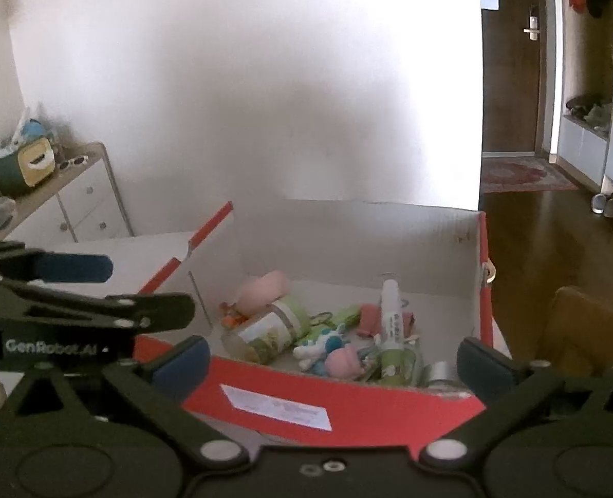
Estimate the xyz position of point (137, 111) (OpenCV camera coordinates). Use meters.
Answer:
(-0.551, -0.442, 1.097)

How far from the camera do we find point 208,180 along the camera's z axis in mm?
1223

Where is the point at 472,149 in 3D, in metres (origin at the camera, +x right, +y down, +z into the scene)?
(0.521, -0.316, 1.097)

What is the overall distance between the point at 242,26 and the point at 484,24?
6.372 feet

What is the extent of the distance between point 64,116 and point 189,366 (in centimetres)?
138.3

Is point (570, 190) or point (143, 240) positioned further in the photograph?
point (570, 190)

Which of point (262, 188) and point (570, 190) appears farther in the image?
point (570, 190)

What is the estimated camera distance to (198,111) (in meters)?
1.093

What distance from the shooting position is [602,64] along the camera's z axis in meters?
1.818

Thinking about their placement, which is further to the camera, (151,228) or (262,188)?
(151,228)

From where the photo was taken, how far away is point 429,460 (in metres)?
0.057

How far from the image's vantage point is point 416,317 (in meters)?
0.367

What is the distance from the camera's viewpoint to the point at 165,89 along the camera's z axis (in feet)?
3.464

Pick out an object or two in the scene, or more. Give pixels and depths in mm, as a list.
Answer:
- jar [263, 326]: 330 mm
- red cardboard box [343, 399]: 206 mm

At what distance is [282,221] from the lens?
40.6 cm

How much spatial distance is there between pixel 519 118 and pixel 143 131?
2476 mm

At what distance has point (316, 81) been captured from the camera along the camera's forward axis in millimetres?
1027

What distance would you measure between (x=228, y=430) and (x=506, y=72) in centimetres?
276.0
